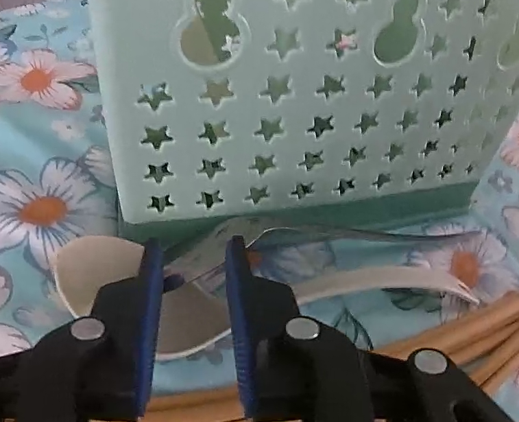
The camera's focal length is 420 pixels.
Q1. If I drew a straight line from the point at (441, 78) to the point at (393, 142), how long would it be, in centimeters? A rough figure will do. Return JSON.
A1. {"answer_cm": 3}

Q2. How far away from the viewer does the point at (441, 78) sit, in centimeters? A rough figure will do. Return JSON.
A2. {"answer_cm": 14}

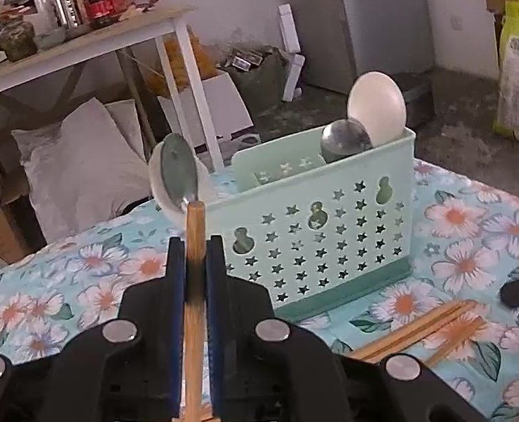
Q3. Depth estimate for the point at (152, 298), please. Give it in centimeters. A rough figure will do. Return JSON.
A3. {"answer_cm": 9}

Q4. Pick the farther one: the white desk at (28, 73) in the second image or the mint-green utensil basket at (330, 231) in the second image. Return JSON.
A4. {"answer": "white desk"}

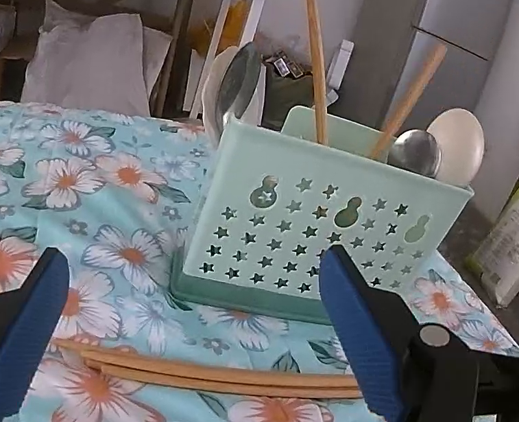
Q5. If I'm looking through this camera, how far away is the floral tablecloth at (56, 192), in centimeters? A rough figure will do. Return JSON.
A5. {"answer_cm": 31}

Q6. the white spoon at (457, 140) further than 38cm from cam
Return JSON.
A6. {"answer": false}

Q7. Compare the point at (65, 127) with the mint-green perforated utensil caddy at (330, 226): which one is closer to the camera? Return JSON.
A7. {"answer": "mint-green perforated utensil caddy at (330, 226)"}

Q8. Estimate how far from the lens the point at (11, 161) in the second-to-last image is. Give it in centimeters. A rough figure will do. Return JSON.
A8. {"answer_cm": 171}

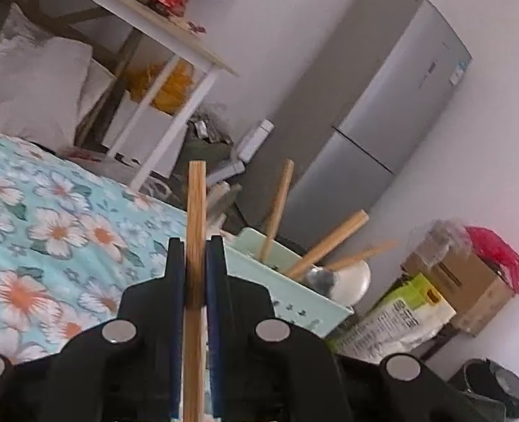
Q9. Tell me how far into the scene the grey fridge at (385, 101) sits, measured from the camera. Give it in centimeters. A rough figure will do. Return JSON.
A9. {"answer_cm": 216}

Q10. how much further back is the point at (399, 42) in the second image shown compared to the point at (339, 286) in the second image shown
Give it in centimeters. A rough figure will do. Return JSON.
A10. {"answer_cm": 172}

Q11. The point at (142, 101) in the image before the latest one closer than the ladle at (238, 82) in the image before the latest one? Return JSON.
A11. {"answer": false}

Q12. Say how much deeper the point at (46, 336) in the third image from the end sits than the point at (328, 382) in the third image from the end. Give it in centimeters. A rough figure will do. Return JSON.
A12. {"answer_cm": 30}

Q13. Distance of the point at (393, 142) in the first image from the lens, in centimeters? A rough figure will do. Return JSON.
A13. {"answer_cm": 16}

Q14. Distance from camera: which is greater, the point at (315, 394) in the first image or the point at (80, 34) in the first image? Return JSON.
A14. {"answer": "point at (80, 34) in the first image"}

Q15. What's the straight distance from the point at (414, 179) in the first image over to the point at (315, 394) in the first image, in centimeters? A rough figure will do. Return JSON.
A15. {"answer_cm": 13}

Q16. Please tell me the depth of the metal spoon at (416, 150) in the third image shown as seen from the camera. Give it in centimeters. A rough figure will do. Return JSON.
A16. {"answer_cm": 26}

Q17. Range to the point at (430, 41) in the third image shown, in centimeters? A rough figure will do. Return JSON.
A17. {"answer_cm": 182}

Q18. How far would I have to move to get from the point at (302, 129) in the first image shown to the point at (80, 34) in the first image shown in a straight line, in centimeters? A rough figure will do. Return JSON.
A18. {"answer_cm": 20}

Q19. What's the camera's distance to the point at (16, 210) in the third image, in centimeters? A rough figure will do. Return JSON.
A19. {"answer_cm": 27}

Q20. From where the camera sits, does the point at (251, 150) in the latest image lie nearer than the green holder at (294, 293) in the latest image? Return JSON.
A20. {"answer": false}

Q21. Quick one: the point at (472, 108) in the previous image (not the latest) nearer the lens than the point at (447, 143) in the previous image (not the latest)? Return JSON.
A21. {"answer": false}

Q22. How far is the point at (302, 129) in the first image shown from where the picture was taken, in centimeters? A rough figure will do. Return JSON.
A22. {"answer_cm": 14}

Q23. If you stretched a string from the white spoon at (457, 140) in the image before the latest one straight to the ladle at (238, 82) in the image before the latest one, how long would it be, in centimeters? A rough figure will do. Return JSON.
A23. {"answer_cm": 15}

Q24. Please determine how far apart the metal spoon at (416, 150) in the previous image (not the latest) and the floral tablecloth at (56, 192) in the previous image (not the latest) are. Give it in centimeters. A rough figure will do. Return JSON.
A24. {"answer_cm": 27}

